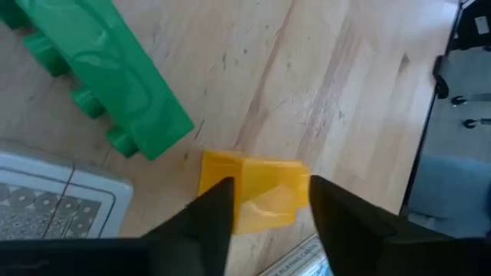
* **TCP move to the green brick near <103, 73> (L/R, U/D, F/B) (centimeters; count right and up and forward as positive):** (-5, 5, -3)
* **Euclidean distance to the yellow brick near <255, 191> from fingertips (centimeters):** 1
